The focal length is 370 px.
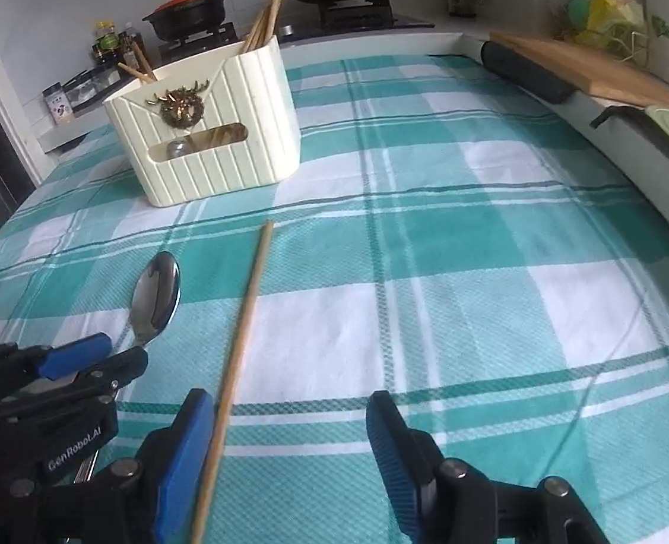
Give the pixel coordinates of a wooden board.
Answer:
[608, 73]

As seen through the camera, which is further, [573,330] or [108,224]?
[108,224]

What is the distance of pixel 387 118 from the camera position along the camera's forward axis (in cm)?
40.7

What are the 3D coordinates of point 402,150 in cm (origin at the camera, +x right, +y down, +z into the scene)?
(6.8, -11.9, 34.0)

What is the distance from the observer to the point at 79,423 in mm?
111

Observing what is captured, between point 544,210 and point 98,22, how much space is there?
4.547 feet

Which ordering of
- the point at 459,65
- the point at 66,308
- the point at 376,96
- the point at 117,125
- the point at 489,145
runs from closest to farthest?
the point at 66,308, the point at 117,125, the point at 489,145, the point at 376,96, the point at 459,65

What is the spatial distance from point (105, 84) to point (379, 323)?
3.659 ft

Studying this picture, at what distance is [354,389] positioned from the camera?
17.3 cm

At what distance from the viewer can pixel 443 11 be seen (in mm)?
986

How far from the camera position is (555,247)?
22.2cm

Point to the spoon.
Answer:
(157,298)

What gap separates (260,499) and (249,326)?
0.101 meters

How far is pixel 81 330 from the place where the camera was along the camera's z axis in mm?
226

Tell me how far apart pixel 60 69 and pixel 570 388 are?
1.269m

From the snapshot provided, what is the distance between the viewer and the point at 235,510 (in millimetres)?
132

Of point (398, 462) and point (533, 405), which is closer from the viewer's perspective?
point (398, 462)

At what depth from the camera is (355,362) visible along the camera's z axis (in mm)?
184

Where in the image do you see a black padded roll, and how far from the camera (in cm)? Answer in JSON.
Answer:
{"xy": [525, 73], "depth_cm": 40.0}

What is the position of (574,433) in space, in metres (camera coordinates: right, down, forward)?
(0.118, 0.073, 0.134)

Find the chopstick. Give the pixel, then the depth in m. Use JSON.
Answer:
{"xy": [240, 340], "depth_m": 0.200}
